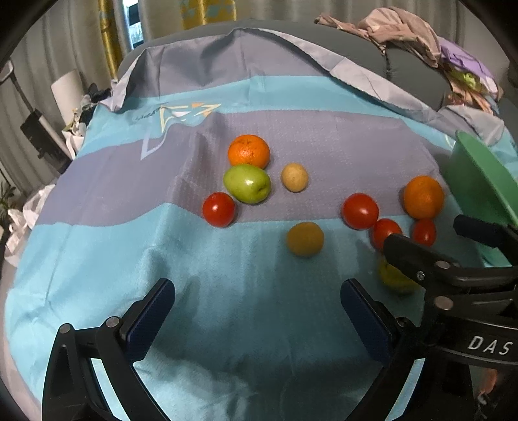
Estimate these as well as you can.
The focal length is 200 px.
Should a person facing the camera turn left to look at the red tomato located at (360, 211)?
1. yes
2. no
1
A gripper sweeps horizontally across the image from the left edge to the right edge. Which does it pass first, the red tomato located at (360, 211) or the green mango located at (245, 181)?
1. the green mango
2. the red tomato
1
